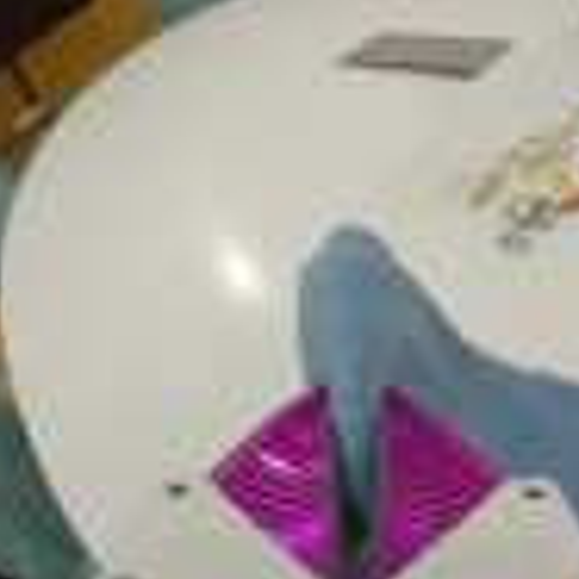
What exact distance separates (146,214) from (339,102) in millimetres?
330

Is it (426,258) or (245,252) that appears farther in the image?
(245,252)

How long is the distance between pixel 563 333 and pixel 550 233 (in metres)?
0.107

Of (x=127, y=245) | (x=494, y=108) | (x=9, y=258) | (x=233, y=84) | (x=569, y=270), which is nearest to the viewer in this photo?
(x=569, y=270)

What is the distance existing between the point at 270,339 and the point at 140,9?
3.262 meters

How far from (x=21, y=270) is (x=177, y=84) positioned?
0.611 meters

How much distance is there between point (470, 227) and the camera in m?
0.475

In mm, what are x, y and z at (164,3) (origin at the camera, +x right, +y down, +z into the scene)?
(-502, -1046, 1815)

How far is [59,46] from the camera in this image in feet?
10.019

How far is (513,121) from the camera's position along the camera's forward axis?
0.553m

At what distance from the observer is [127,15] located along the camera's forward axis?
305.9cm

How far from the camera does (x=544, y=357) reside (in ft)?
1.163

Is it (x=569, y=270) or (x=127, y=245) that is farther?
(x=127, y=245)

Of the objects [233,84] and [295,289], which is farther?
[233,84]

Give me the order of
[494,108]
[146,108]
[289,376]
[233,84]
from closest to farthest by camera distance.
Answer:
[289,376]
[494,108]
[233,84]
[146,108]

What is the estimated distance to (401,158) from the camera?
59.8 centimetres

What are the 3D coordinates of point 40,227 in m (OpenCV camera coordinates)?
(-0.470, -0.097, 0.945)

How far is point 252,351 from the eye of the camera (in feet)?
1.613

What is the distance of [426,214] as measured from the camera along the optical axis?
1.693 ft

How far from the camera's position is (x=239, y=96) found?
96.9 centimetres

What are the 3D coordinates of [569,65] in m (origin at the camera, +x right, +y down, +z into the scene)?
(0.352, -0.275, 0.580)

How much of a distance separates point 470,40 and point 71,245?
27.55 inches

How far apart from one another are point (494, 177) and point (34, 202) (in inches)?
37.03
